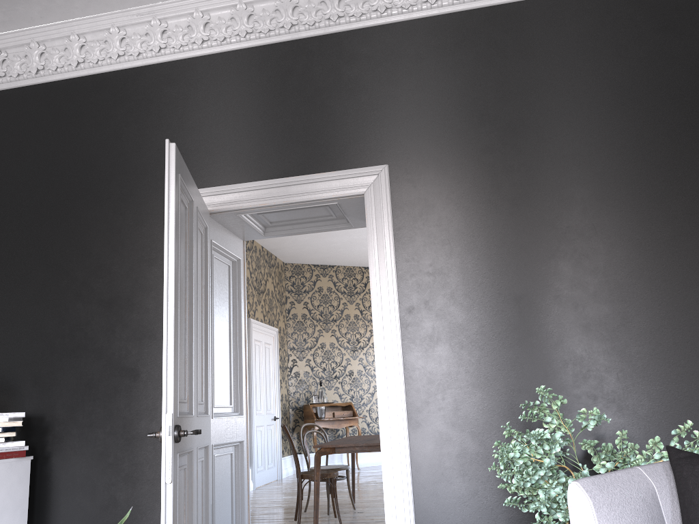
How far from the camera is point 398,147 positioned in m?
3.80

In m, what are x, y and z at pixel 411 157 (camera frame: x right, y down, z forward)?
(0.38, -0.73, 3.77)

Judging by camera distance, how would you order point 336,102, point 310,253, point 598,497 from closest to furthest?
point 598,497 < point 336,102 < point 310,253

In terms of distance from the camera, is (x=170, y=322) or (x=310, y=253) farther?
(x=310, y=253)

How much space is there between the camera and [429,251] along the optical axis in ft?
11.9

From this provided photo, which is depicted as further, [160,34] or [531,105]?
[160,34]

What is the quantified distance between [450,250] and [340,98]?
4.09ft

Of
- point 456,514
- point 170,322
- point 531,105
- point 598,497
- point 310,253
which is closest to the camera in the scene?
point 598,497

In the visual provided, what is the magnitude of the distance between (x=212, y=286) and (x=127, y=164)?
3.49 ft

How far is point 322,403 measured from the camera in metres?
10.9

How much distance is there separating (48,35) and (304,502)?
5590 mm

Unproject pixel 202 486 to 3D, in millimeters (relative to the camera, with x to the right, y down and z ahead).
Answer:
(-825, 1194, 3396)

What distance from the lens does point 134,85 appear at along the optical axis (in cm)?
429

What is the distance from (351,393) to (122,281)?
8.14m

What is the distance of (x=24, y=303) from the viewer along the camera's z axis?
410 centimetres

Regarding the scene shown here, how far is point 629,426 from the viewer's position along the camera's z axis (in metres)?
3.22

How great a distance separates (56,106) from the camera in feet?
14.4

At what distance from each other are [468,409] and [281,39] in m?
2.70

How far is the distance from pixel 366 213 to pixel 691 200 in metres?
1.85

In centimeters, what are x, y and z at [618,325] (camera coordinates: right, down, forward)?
(148, 28, 333)

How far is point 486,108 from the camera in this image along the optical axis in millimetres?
3742

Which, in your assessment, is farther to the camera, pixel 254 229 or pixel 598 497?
pixel 254 229

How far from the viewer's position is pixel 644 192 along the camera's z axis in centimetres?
345
